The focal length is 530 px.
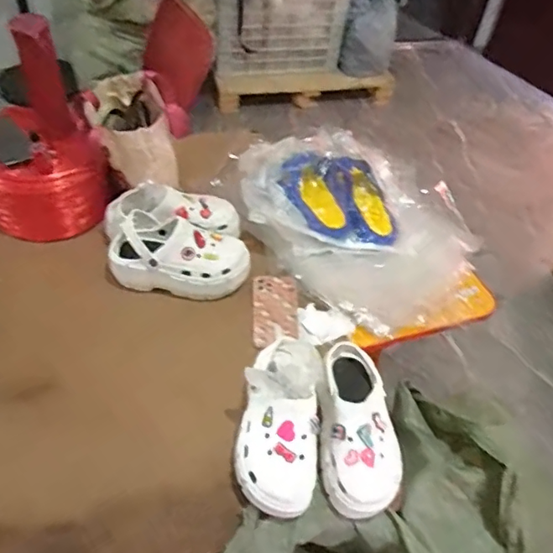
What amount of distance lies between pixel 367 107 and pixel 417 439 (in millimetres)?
1923

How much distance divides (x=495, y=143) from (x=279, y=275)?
1.831 metres

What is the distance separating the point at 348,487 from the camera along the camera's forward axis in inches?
27.37

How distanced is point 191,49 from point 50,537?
3.568 ft

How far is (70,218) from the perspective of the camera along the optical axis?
3.248 feet

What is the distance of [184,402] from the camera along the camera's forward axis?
3.305ft

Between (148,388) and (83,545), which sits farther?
(148,388)

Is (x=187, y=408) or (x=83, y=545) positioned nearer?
(x=83, y=545)

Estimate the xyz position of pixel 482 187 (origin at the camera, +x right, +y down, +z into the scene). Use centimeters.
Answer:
(86.4, -37.1, 227.1)

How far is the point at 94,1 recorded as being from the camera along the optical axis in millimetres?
1921

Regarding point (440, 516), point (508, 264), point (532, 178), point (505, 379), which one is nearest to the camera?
point (440, 516)

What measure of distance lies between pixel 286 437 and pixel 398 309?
41.5 cm

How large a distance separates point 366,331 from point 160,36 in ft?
2.910

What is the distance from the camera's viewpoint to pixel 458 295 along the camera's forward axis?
3.303ft

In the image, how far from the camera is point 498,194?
7.388ft

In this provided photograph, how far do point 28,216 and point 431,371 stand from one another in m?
1.207

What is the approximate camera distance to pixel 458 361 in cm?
160.6

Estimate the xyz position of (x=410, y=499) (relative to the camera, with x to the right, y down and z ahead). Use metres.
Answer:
(0.226, 0.377, 0.882)

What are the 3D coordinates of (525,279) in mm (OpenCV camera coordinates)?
(914, 12, 1968)

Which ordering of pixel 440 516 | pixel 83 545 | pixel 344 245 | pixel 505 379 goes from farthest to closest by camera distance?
pixel 505 379
pixel 344 245
pixel 440 516
pixel 83 545

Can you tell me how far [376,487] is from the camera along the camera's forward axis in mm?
693

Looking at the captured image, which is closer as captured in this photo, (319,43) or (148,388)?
(148,388)

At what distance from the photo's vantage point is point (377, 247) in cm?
100.7
